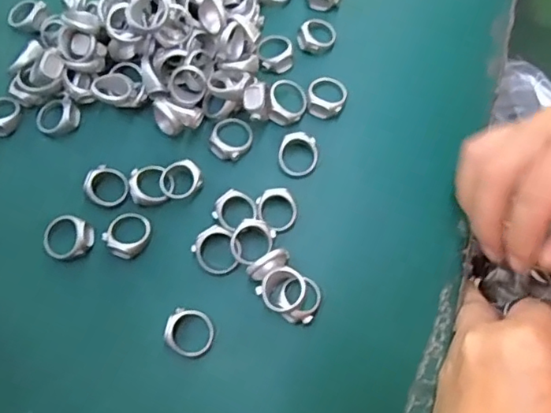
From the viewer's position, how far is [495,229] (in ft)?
0.909

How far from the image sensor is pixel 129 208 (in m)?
0.310

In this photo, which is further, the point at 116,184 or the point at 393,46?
the point at 393,46

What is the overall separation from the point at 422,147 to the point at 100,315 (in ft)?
0.680

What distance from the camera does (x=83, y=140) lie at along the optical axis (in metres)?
0.325

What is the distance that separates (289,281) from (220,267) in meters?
0.038

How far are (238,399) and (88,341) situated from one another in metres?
0.086

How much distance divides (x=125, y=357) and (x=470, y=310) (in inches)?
7.26

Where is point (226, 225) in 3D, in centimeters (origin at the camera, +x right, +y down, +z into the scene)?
(-2.7, 1.1, 30.3)

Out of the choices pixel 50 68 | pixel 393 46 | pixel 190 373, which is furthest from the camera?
pixel 393 46

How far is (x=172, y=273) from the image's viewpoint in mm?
299

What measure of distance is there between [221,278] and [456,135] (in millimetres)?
163

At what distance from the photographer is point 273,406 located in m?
0.283

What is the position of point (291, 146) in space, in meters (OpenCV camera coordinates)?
(0.009, -0.035, 0.320)

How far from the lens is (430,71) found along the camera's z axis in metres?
0.343

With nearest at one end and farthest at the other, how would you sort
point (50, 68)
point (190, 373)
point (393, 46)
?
point (190, 373) < point (50, 68) < point (393, 46)

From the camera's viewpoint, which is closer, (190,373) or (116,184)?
(190,373)

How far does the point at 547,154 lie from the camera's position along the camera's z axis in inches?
10.09

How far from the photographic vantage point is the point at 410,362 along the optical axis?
0.941 ft

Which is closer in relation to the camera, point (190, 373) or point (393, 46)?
point (190, 373)

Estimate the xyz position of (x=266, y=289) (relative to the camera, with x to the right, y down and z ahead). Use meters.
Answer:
(-0.005, 0.044, 0.290)

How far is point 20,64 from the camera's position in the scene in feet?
1.063

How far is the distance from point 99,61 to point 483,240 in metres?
0.241
